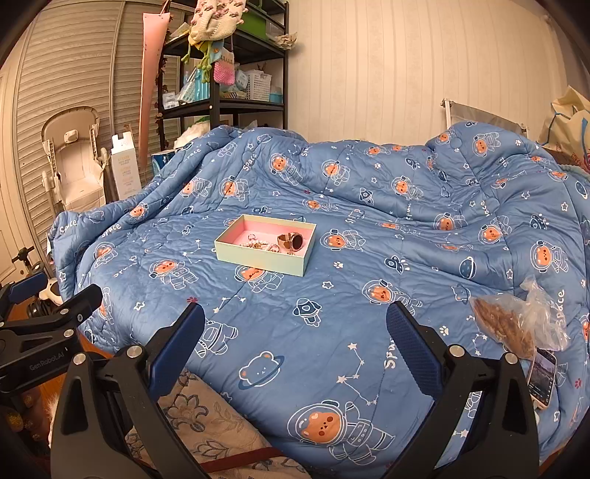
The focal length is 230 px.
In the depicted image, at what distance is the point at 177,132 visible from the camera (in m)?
1.835

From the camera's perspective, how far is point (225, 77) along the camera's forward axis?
2.751 feet

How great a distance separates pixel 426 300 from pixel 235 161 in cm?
69.4

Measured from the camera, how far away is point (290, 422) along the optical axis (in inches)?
7.93

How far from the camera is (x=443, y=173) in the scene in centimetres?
71.1

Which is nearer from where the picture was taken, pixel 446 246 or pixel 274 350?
pixel 274 350

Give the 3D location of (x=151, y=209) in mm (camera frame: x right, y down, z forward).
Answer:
(-472, -92, 638)

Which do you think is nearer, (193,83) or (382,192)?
(382,192)

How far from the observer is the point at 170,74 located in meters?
1.500

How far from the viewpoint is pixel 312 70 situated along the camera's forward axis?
1.309 metres

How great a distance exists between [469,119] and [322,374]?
150.2 centimetres

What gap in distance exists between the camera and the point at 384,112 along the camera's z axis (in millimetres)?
1258

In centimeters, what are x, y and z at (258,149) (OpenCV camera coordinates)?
(-12.6, -31.1, 75.4)

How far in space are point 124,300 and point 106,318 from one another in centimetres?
9.4

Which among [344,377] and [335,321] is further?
[335,321]

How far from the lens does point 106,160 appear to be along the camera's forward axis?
1.109m

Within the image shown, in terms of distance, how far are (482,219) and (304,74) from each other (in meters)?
1.507

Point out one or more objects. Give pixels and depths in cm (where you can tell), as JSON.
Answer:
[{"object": "rose-gold watch", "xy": [291, 242], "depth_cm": 51.5}, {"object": "phone", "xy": [540, 376]}]
